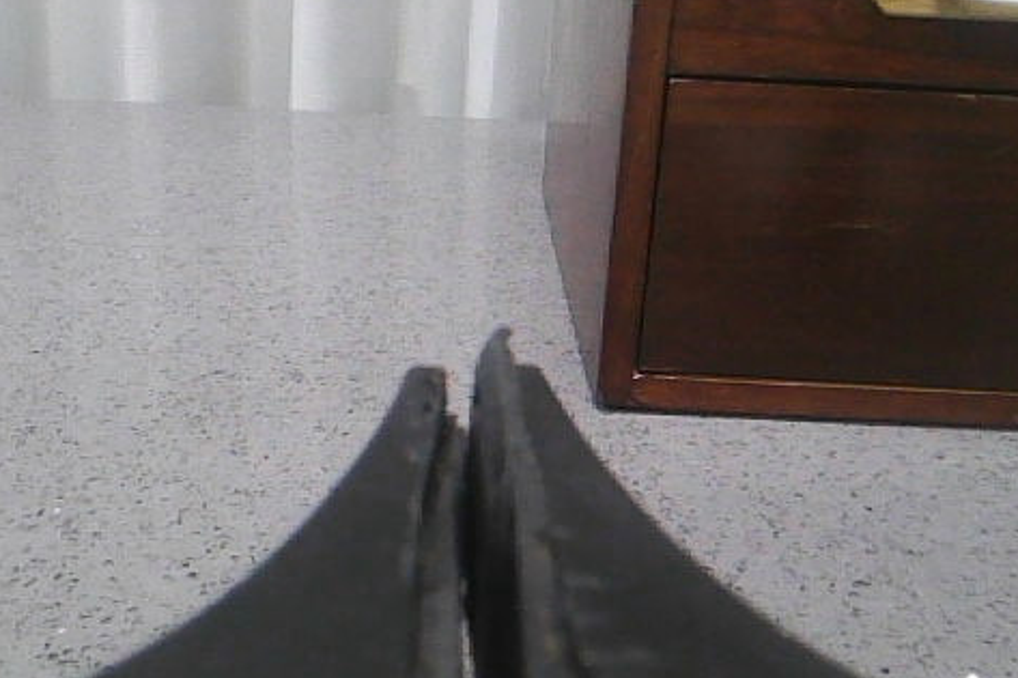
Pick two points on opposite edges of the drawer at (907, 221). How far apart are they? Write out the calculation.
Physical span ~ 10.1 cm
Opposite edges: (900, 388), (914, 91)
Apparent span = sqrt((914 - 900)**2 + (388 - 91)**2) = 297 px
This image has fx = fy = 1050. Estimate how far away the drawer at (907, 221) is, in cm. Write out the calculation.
Distance from the camera = focal length * physical span / apparent span = 1050 * 10.1 / 297 = 35.7 cm
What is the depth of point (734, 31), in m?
0.32
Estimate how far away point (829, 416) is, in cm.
35.9
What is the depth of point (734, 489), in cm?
31.7
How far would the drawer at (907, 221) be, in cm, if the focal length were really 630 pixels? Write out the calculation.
Distance from the camera = focal length * physical span / apparent span = 630 * 10.1 / 297 = 21.4 cm
